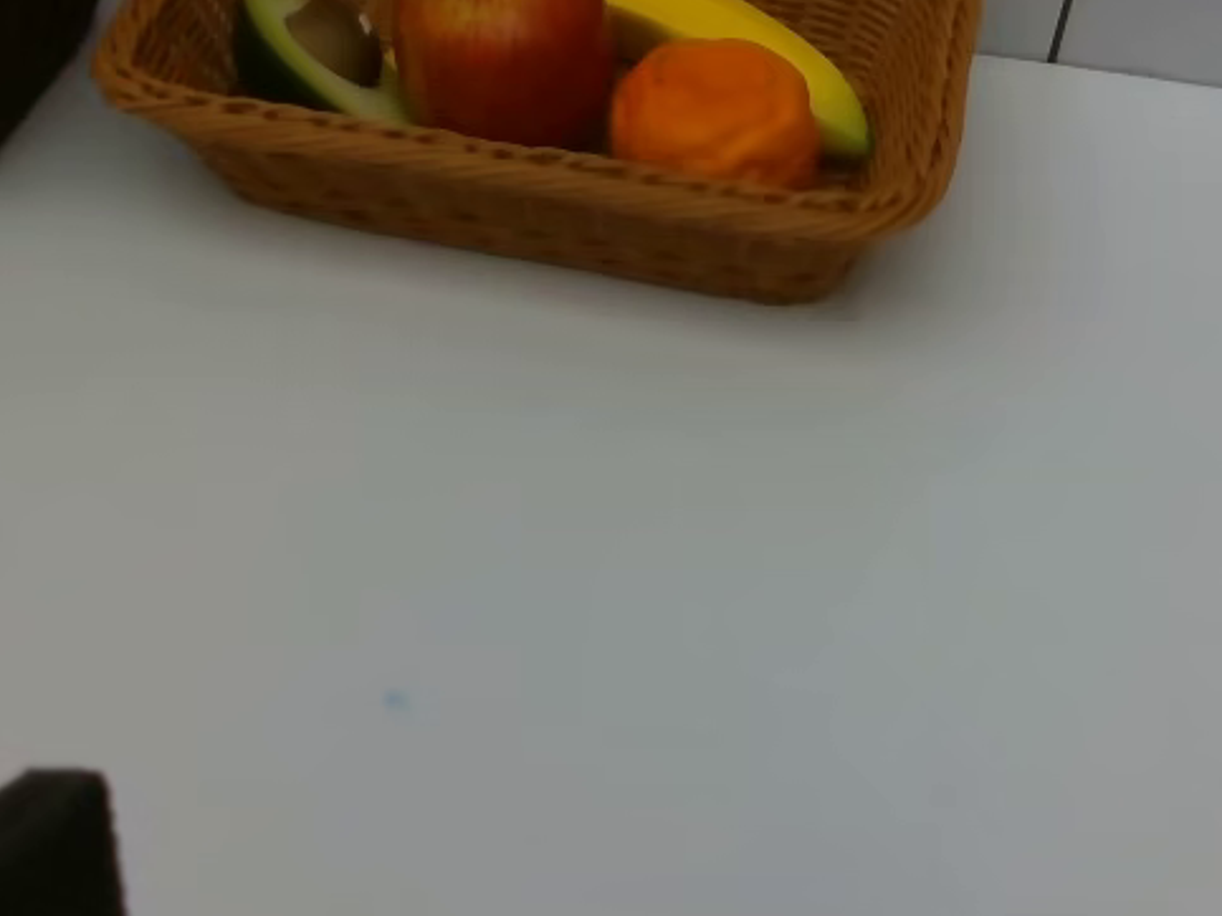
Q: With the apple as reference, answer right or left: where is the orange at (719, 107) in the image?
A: right
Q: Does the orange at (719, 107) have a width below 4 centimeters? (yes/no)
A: no
